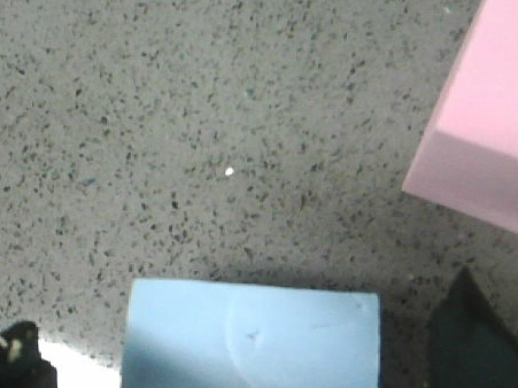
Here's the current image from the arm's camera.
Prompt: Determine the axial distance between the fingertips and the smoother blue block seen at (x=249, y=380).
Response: 0.010 m more.

